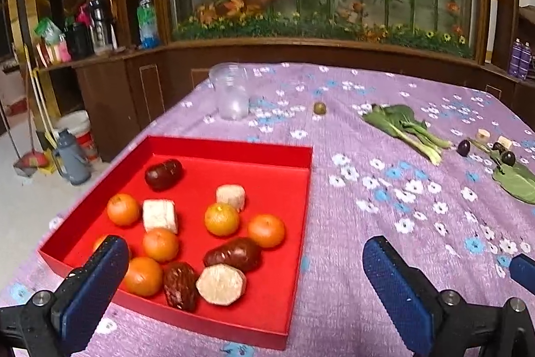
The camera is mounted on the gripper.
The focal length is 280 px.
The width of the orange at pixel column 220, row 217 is 33 millimetres.
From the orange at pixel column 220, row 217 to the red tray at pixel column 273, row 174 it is 115 millimetres.
